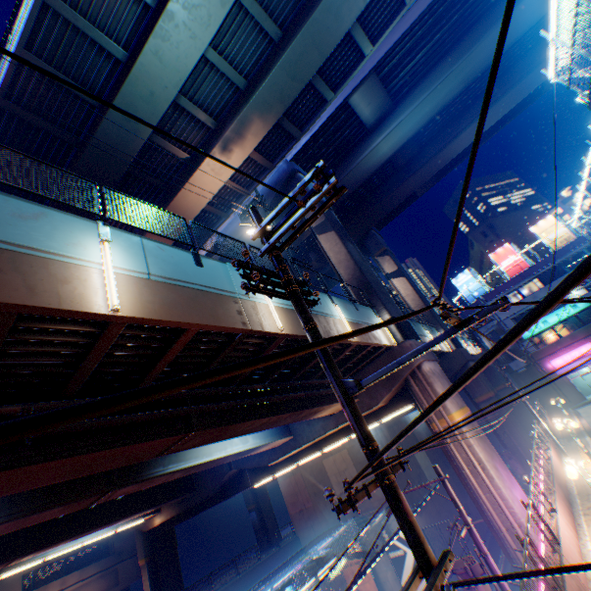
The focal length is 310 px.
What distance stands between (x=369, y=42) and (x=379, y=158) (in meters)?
9.00

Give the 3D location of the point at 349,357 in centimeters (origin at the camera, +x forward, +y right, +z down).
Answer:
(1639, 278, 321)

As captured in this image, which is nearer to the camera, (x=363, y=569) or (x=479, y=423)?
(x=363, y=569)

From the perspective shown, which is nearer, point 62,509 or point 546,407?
point 62,509

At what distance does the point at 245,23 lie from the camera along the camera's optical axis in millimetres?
15617

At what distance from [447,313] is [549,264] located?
48168 millimetres

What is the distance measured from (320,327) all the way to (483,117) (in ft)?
34.2

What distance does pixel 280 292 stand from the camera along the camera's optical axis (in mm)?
5124

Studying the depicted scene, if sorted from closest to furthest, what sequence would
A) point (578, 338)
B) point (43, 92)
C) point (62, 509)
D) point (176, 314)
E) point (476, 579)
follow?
point (476, 579) < point (176, 314) < point (62, 509) < point (43, 92) < point (578, 338)

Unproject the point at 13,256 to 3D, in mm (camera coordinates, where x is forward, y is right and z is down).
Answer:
(5210, -4801, -666)

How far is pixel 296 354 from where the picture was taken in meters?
1.33

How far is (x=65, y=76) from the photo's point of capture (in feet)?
47.0

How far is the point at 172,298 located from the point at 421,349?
18.7 feet

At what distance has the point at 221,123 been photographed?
1868 centimetres

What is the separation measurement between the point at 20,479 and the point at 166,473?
7.66 metres

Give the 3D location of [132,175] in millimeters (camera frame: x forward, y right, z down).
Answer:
(19506, -10275, -7535)

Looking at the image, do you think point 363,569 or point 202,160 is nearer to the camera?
point 363,569

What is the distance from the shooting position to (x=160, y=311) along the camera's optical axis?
22.4 feet

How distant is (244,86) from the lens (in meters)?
17.7

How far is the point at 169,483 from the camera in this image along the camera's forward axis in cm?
2394

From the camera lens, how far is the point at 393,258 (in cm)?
3464

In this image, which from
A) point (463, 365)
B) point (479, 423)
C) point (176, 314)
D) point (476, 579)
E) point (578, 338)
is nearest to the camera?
point (476, 579)

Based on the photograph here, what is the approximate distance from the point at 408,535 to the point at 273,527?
146ft
